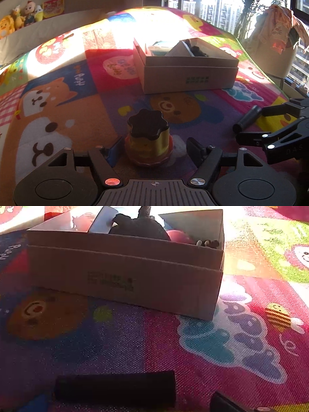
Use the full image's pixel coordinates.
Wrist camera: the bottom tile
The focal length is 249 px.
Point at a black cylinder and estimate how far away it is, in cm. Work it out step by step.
Pixel: (115, 388)
Edge pixels: (114, 373), (115, 406)
Apparent span = sqrt((115 - 114)^2 + (406 - 373)^2) = 33 px
Real span ≈ 2.1 cm
Distance from the camera = focal length * real span / apparent span = 249 * 2.1 / 33 = 15.8 cm
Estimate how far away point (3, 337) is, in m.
0.21
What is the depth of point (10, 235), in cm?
45.0
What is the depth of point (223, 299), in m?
0.25
